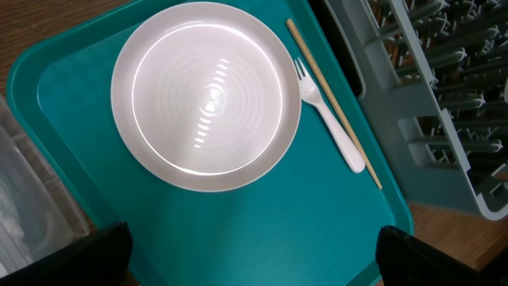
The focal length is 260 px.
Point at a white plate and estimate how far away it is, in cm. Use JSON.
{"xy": [205, 92], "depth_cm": 26.8}
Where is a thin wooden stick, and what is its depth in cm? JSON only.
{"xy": [294, 28], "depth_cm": 29.1}
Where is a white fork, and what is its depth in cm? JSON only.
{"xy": [309, 90], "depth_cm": 29.8}
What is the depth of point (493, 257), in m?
0.40
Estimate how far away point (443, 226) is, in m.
0.37
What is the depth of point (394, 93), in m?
0.27
